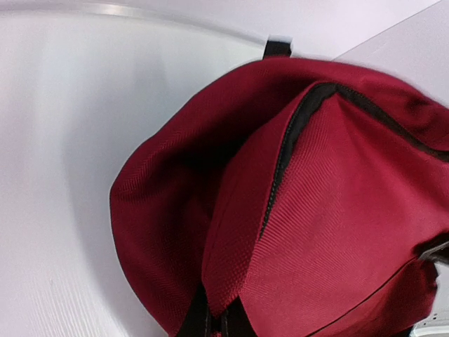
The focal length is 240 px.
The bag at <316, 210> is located 70 millimetres from the end effector's fingertips.
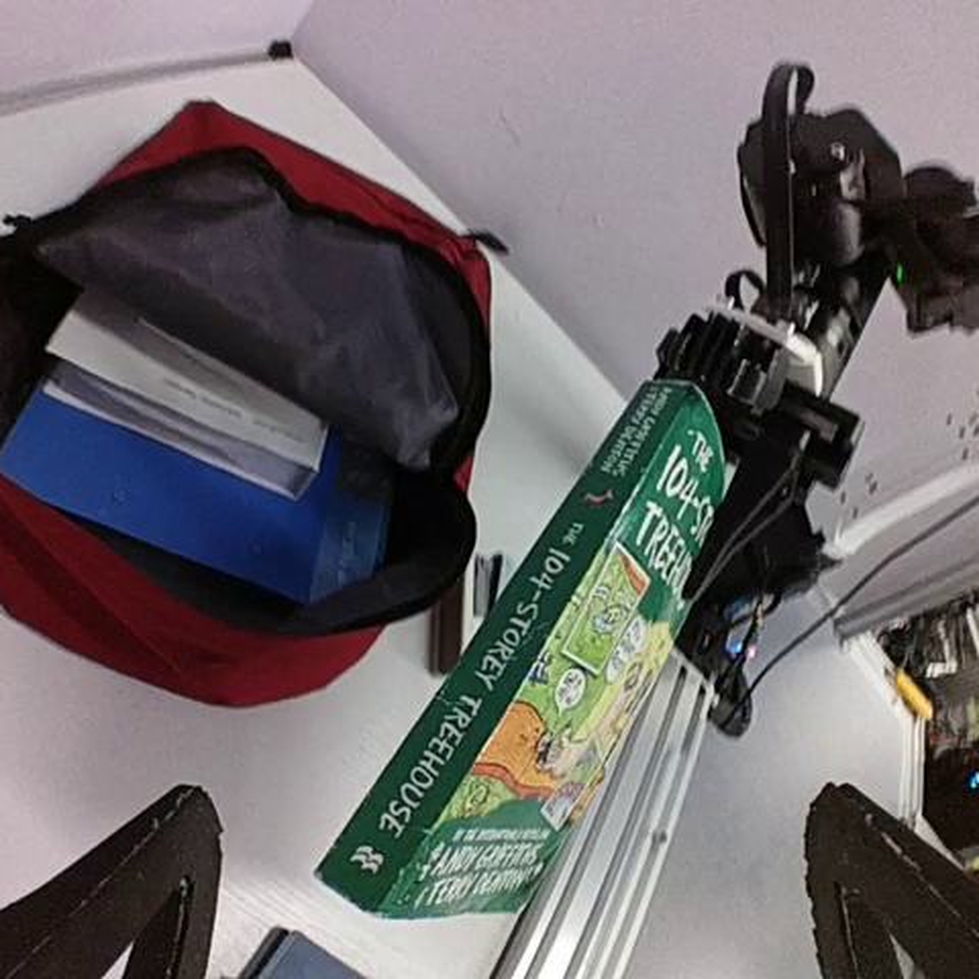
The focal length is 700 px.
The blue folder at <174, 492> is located 339 millimetres from the end effector's fingertips.
